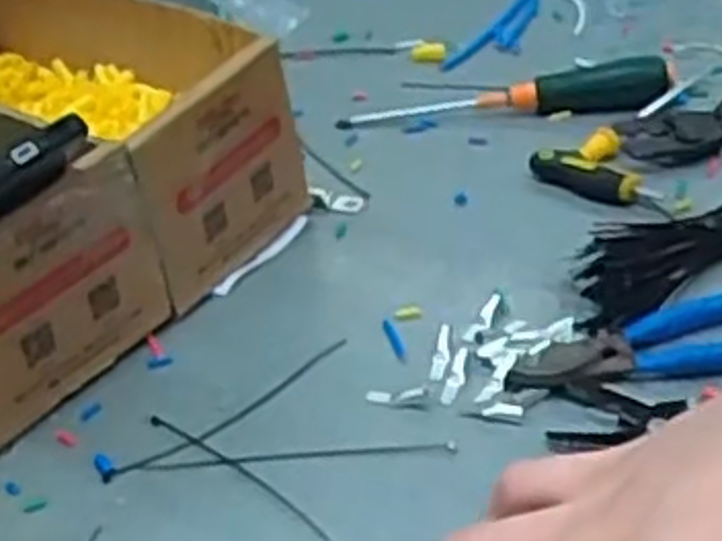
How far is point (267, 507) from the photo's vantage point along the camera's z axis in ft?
1.718

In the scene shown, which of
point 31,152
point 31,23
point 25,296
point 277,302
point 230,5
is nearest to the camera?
point 31,152

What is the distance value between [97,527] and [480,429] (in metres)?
0.181

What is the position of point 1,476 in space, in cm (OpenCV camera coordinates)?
(-17.2, 9.8, 55.9)

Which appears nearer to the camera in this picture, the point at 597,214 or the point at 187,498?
the point at 187,498

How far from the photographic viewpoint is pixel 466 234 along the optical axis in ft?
2.268

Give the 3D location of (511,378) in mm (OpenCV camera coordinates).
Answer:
(73, 52, 569)

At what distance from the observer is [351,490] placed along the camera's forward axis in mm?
527

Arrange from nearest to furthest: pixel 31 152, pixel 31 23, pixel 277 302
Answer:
1. pixel 31 152
2. pixel 277 302
3. pixel 31 23

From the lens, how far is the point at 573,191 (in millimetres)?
711

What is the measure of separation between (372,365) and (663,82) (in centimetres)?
34.1

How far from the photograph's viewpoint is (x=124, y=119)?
0.745m

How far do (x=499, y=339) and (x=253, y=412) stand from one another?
13.0 centimetres

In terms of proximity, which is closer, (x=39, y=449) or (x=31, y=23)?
(x=39, y=449)

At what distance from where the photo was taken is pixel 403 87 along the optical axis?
34.48 inches

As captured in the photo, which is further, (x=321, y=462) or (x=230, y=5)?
(x=230, y=5)

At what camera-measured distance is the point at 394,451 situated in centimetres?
54.7

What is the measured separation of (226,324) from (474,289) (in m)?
0.136

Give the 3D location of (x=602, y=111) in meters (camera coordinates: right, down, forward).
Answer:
(0.165, -0.109, 0.807)

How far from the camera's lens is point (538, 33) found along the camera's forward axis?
0.932 meters

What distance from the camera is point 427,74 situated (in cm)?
89.5

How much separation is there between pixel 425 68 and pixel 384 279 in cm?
29.6

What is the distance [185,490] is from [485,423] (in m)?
0.142
